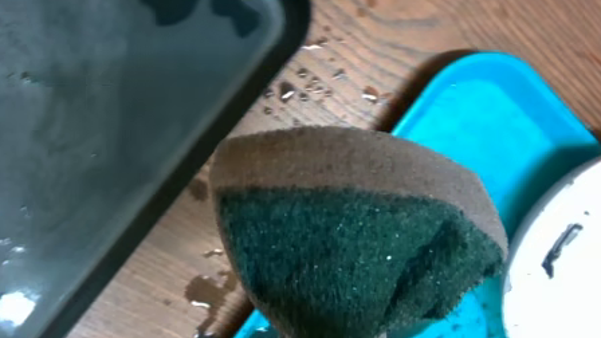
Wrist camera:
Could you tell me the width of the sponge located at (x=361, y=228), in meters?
around 0.041 meters

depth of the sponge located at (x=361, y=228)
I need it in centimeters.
around 6.9 centimeters

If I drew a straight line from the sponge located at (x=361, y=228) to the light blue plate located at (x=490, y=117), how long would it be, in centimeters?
around 23.1 centimeters

